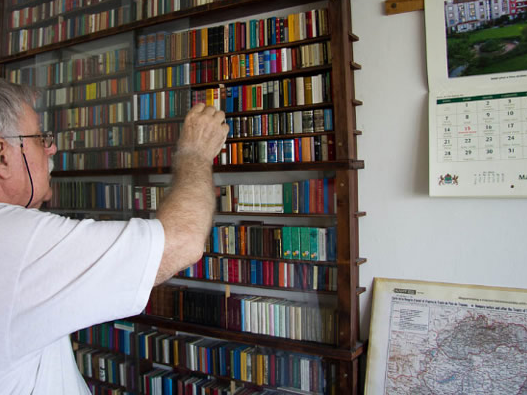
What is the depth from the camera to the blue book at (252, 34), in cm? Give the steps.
Opposite edges: (253, 19), (252, 48)
Real span parallel to the image plane ≈ 14.1 cm
Span in pixels = √((253 - 252)² + (48 - 19)²) = 29 px
Focal length ≈ 460 px
Distance = focal length · real span / span in pixels = 460 · 14.1 / 29 = 223.7 cm
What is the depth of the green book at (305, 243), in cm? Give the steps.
Opposite edges: (305, 226), (305, 260)
Real span parallel to the image plane ≈ 14.7 cm
Span in pixels = 260 - 226 = 34 px
Distance = focal length · real span / span in pixels = 460 · 14.7 / 34 = 198.9 cm
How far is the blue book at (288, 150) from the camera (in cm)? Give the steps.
Opposite edges: (288, 139), (289, 162)
Real span parallel to the image plane ≈ 10.5 cm
Span in pixels = √((289 - 288)² + (162 - 139)²) = 23 px
Distance = focal length · real span / span in pixels = 460 · 10.5 / 23 = 210.0 cm
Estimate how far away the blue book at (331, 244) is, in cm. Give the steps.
Opposite edges: (331, 226), (332, 261)
Real span parallel to the image plane ≈ 14.8 cm
Span in pixels = √((332 - 331)² + (261 - 226)²) = 35 px
Distance = focal length · real span / span in pixels = 460 · 14.8 / 35 = 194.5 cm
